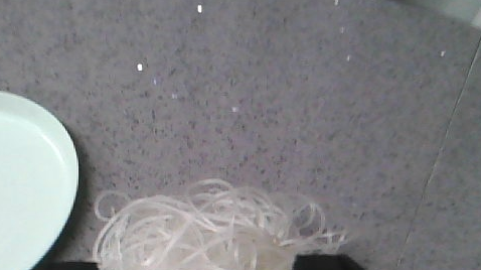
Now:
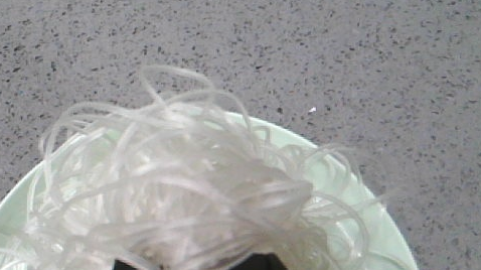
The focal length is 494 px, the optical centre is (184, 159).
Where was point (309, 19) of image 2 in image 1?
[22, 37]
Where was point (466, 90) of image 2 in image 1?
[112, 54]
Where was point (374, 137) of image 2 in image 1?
[61, 89]
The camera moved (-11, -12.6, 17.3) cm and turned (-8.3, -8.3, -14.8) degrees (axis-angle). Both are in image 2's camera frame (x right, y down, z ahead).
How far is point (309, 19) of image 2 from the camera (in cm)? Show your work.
Same point in image 1: (22, 37)
Lens distortion: small
Corrected for the turn = (22, 37) rotated by (8.3, 8.3, 14.8) degrees = (137, -66)
Parallax in x = 137 - 309 = -172 px
Pixels from centre = 137 - 184 = -47 px
Depth = (focal length * move right - pixels from centre * move ahead) / parallax = (494 * (-11) - (-47) * 17.3) / (-172) = (-5434 - (-813.1)) / (-172) = -4620.9 / (-172) = 26.9 cm
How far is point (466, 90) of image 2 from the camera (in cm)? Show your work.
Same point in image 1: (112, 54)
Lens distortion: small
Corrected for the turn = (112, 54) rotated by (8.3, 8.3, 14.8) degrees = (221, -28)
Parallax in x = 221 - 466 = -245 px
Pixels from centre = 221 - 184 = 37 px
Depth = (focal length * move right - pixels from centre * move ahead) / parallax = (494 * (-11) - 37 * 17.3) / (-245) = (-5434 - 640.1) / (-245) = -6074.1 / (-245) = 24.8 cm
